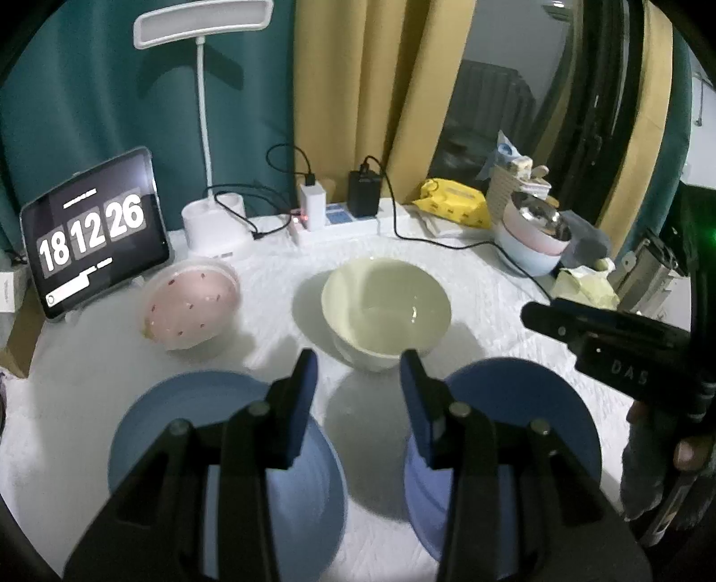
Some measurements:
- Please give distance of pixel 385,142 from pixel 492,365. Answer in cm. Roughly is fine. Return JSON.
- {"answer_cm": 38}
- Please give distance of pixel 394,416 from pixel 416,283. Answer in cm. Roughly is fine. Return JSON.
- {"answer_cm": 14}
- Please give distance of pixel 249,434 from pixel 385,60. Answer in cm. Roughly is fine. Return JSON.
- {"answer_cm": 44}
